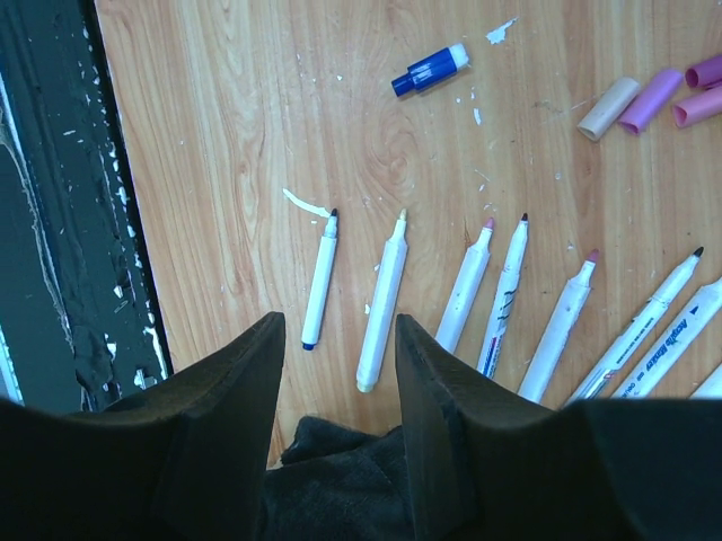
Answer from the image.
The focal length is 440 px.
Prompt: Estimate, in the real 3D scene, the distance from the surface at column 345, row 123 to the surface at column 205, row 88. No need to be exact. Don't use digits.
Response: nine centimetres

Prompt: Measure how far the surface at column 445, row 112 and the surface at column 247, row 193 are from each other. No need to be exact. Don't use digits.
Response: twelve centimetres

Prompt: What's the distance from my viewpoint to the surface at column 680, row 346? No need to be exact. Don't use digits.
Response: twenty-three centimetres

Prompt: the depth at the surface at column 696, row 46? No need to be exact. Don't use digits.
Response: twenty-one centimetres

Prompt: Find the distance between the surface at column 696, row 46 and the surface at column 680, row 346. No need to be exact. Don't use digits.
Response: fifteen centimetres

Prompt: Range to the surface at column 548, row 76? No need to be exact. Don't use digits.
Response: twenty-three centimetres

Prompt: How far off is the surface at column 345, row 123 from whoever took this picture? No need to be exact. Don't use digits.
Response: twenty-five centimetres

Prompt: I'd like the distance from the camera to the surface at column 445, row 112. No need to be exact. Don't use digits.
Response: twenty-four centimetres

